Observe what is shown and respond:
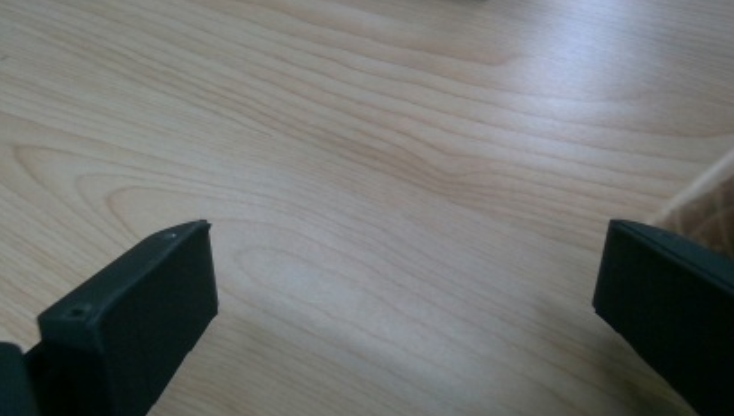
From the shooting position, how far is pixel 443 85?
0.16 meters

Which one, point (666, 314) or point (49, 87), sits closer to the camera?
point (666, 314)

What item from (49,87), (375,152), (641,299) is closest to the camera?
(641,299)

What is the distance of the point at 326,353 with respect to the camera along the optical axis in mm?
102

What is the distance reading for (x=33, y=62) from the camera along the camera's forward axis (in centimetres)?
16.8

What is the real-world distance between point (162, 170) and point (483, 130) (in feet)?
0.37

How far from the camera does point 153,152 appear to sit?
139mm

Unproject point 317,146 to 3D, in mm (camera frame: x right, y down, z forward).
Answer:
(-18, -22, 139)

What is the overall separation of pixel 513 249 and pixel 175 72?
0.15 m

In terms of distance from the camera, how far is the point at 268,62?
16.5cm

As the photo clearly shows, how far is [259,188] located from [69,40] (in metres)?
0.13

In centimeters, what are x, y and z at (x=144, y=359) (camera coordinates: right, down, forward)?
(-3.6, 2.5, 6.3)

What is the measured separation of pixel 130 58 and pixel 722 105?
24.1cm

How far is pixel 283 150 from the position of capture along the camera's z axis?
0.14m

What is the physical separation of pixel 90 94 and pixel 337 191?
0.11 metres

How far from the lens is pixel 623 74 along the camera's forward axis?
158mm

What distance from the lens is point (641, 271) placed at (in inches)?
2.93

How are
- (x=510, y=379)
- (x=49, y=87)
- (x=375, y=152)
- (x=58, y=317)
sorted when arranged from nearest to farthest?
(x=58, y=317) < (x=510, y=379) < (x=375, y=152) < (x=49, y=87)

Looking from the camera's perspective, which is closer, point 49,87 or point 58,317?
point 58,317

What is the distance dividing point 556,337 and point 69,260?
141mm

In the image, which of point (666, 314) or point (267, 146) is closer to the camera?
point (666, 314)

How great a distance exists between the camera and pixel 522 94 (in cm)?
15.2

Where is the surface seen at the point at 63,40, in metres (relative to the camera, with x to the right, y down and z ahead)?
(-0.136, -0.075, 0.175)
